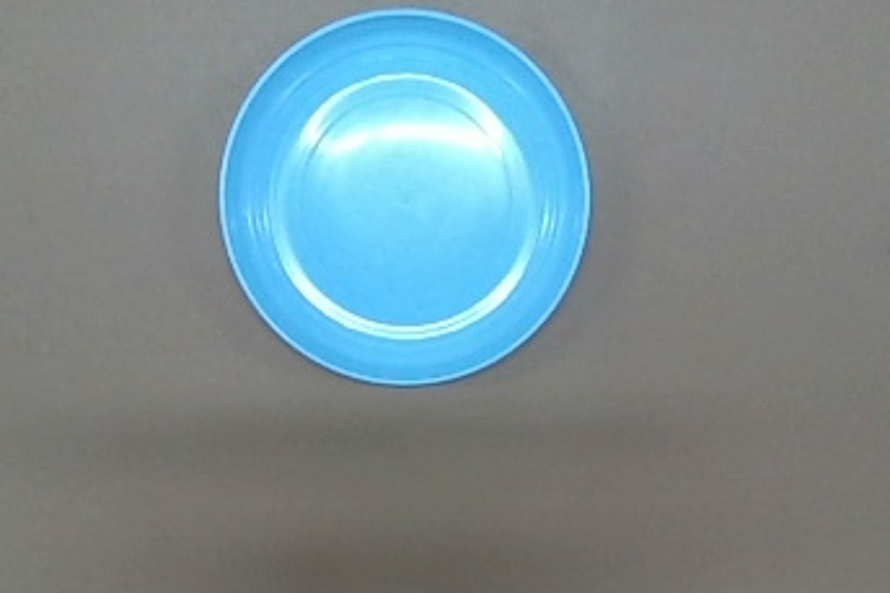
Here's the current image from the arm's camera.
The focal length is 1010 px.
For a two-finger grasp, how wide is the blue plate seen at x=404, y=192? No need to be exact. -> Approx. 20 cm
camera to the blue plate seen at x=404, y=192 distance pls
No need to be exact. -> Approx. 55 cm
